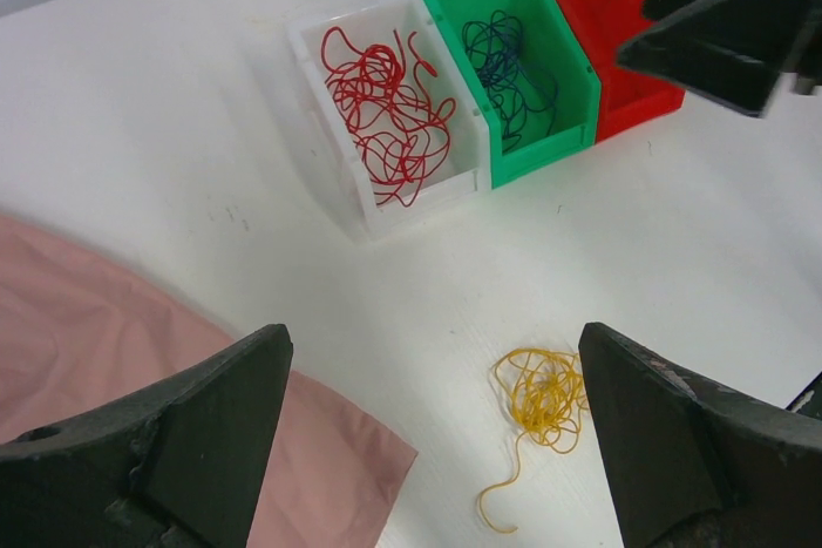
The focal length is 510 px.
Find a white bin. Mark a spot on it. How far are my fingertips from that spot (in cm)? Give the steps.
Where the fingertips would meet: pixel (434, 331), depth ≈ 14.9 cm
White bin: pixel (396, 13), depth ≈ 42.7 cm
Ahead = object depth - fingertip depth = 42.7 - 14.9 = 27.8 cm
Right of the fingertips ≈ -3.5 cm
Down from the fingertips ≈ -23.4 cm
Distance = √(ahead² + right² + down²) = √(27.8² + (-3.5)² + (-23.4)²) = 36.5 cm
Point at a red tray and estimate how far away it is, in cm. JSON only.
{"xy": [599, 7], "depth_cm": 56.2}
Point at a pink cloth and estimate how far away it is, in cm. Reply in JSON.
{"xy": [61, 333], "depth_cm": 36.9}
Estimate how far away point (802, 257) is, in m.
0.571
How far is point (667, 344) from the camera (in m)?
0.510
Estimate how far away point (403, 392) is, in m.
0.439
